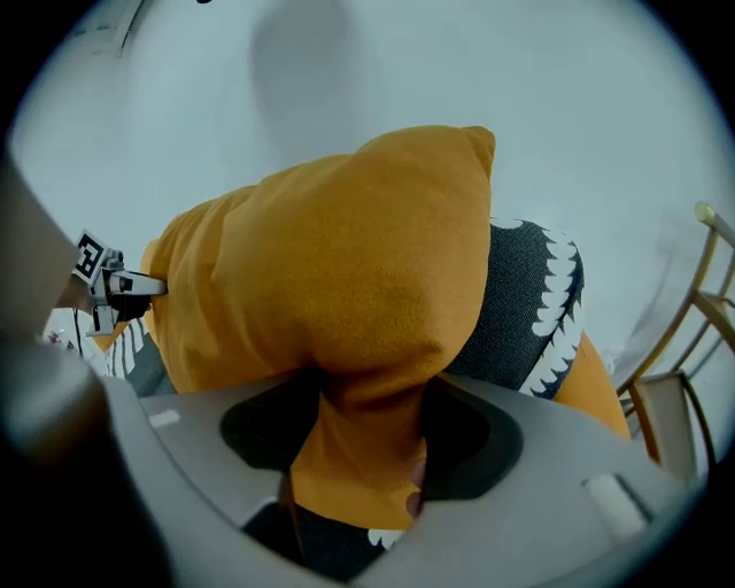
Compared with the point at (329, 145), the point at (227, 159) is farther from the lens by 54 millimetres.
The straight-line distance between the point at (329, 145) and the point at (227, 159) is 259 millimetres.
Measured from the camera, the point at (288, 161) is 231 millimetres away.
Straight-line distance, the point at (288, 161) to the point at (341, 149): 97 millimetres.
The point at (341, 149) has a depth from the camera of 202 millimetres.
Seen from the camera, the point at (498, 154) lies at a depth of 145 millimetres.
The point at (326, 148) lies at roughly 206 millimetres from the camera.
